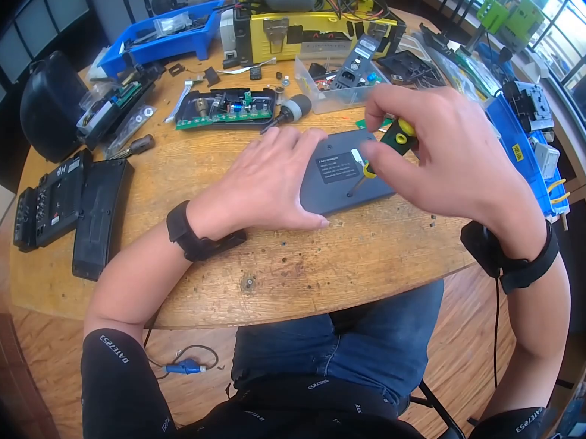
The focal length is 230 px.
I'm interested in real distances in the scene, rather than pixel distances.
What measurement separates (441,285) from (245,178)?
0.584 meters

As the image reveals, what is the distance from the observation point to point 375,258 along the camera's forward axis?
302 millimetres

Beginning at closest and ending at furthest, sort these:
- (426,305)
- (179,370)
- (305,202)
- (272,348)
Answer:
(305,202), (272,348), (426,305), (179,370)

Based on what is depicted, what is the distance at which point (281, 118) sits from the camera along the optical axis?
0.329 m

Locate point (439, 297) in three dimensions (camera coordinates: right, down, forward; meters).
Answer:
(0.387, 0.209, 0.498)

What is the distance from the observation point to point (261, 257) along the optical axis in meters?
0.296

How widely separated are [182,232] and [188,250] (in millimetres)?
25

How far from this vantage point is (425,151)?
12.2cm

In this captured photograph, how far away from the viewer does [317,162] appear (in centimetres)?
30.3

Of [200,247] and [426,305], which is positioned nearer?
[200,247]

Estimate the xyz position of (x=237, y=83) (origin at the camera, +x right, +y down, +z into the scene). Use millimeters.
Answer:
(-109, -258, 375)

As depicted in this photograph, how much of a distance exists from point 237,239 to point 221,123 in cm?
19.0

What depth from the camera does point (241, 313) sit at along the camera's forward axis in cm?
27.5

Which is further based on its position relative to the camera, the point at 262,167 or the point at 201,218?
the point at 262,167

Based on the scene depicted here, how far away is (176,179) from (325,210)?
22.7 centimetres

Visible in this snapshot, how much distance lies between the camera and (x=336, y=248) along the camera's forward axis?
304 millimetres

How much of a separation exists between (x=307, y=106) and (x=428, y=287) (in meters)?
0.518

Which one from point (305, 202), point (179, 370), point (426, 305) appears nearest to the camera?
point (305, 202)

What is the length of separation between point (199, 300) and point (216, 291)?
0.028m

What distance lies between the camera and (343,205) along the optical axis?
0.969ft

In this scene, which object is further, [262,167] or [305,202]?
[305,202]

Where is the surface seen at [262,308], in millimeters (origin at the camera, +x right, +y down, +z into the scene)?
(-40, 114, 278)

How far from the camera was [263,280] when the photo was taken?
0.287 m
